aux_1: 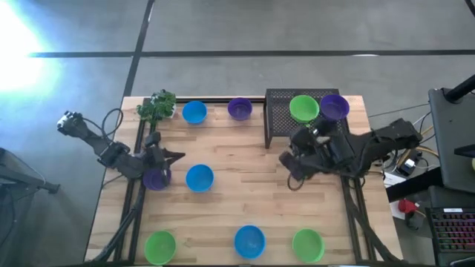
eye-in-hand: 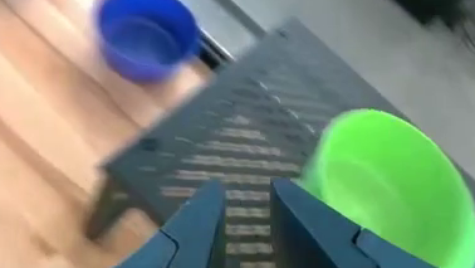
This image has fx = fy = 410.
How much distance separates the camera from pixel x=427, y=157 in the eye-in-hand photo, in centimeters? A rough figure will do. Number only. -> 30
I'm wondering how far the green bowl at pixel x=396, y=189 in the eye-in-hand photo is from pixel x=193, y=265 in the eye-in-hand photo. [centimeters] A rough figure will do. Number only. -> 28
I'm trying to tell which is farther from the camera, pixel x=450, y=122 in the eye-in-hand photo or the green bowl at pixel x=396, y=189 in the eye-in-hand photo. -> pixel x=450, y=122 in the eye-in-hand photo
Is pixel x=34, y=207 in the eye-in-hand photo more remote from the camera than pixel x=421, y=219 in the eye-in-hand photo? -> yes
